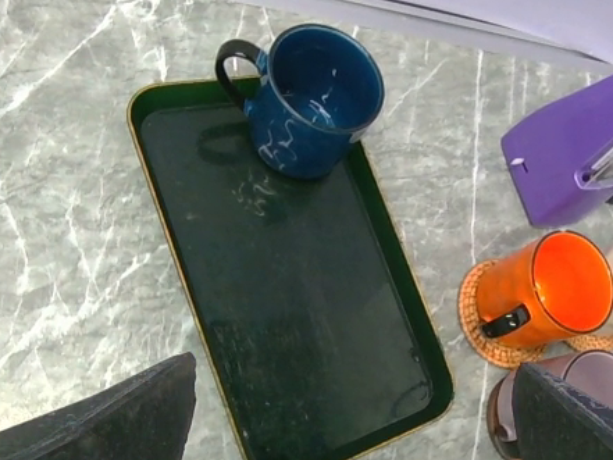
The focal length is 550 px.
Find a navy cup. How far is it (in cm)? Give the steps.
Position in the image: (316, 102)
Opposite edges: (249, 123), (370, 57)
Apparent size = sqrt((370 - 249)^2 + (123 - 57)^2) = 138 px
Real size ≈ 10.5 cm
Distance from the camera = focal length * real size / apparent size = 550 * 10.5 / 138 = 41.8 cm
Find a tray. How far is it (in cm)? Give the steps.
Position in the image: (325, 355)
Opposite edges: (240, 113), (359, 453)
Apparent size = sqrt((359 - 240)^2 + (453 - 113)^2) = 360 px
Real size ≈ 29.5 cm
Distance from the camera = focal length * real size / apparent size = 550 * 29.5 / 360 = 45.1 cm
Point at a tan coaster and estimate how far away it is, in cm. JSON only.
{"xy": [505, 357], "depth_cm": 50.1}
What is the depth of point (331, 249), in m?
0.459
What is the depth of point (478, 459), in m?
0.470
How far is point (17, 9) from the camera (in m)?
0.401
